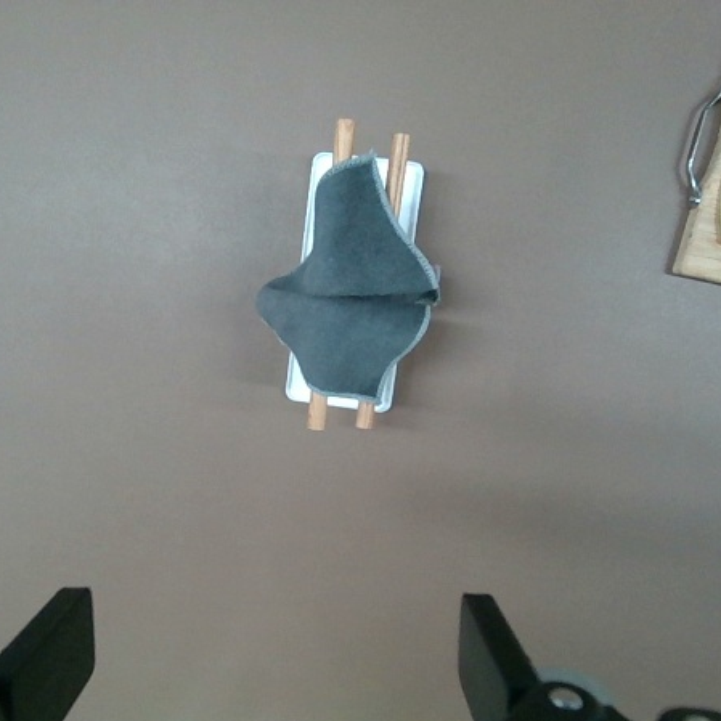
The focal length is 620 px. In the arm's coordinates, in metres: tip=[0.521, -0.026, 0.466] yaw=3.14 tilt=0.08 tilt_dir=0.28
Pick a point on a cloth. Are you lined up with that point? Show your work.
Cloth: pixel (350, 312)
Where the gripper would land: (344, 403)
Gap right in the image ≈ 0.012 m
Gap up in the image ≈ 0.088 m
Image right, in the arm's axes = (cos(yaw), sin(yaw)) = (cos(3.14), sin(3.14)) = (-1.000, 0.002)
Image up, in the arm's axes = (-sin(yaw), cos(yaw)) = (-0.002, -1.000)
Move = gap right · image right + gap up · image up = 0.012 · (-1.000, 0.002) + 0.088 · (-0.002, -1.000) = (-0.012, -0.088) m
New position = tip + move = (0.521, -0.026) + (-0.012, -0.088) = (0.509, -0.114) m
Length of the move = √((-0.012)² + (-0.088)²) = 0.089 m
Lined up (within 0.02 m)? 0.089 ≥ 0.02, so no
